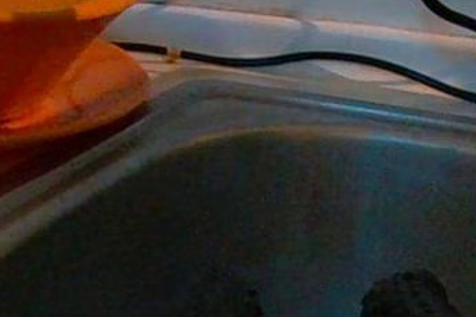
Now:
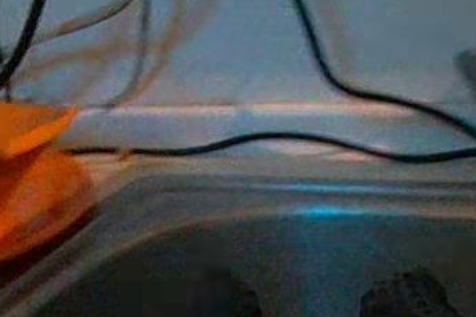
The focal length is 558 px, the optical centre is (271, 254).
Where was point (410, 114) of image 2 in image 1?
out of view
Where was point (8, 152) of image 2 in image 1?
[77, 15]
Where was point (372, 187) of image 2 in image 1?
[445, 121]
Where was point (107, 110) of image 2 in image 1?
[158, 6]
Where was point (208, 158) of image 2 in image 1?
[264, 72]
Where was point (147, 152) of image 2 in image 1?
[198, 58]
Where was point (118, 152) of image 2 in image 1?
[167, 53]
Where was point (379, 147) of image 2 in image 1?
[449, 83]
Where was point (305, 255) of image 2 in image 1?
[364, 183]
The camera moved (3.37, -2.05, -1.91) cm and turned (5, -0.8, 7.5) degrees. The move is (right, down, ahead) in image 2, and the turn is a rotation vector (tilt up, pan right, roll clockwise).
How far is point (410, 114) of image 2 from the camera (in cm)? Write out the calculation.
Match in image 1: out of view, so can't triangulate
Estimated depth ≈ 38.4 cm
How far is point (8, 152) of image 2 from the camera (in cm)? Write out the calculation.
Match in image 1: (77, 15)
Lens distortion: small
Corrected for the turn = (77, 15) rotated by (-5, 0.8, -7.5) degrees = (66, 97)
Disparity in x = 66 - 8 = 58 px
Pixels from centre = 66 - 271 = -205 px
Depth = (focal length * move right - pixels from centre * move ahead) / disparity = (558 * 3.37 - (-205) * (-1.91)) / 58 = (1880.46 - 391.55) / 58 = 1488.91 / 58 = 25.7 cm
